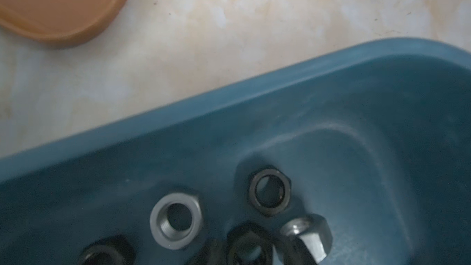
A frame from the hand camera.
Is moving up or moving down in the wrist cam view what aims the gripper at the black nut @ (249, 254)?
Down.
